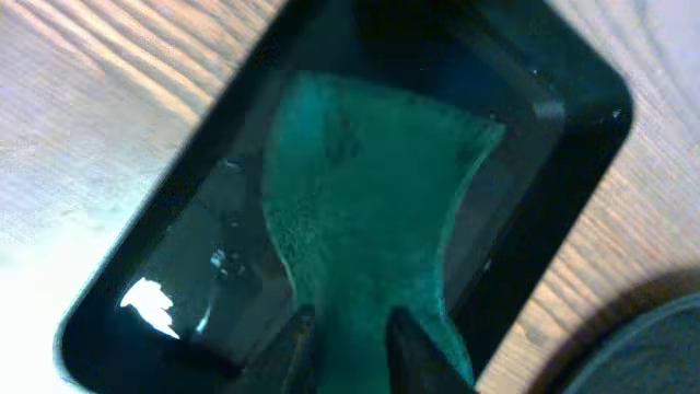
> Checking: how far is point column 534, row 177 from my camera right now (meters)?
0.230 meters.
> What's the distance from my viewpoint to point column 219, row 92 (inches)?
7.3 inches.
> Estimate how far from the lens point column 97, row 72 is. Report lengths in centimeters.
17.2 centimeters.
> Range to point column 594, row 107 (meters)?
0.211 meters.
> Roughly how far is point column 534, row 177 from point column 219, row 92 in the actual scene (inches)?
7.8 inches.
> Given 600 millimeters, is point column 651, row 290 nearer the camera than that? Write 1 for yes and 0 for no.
1
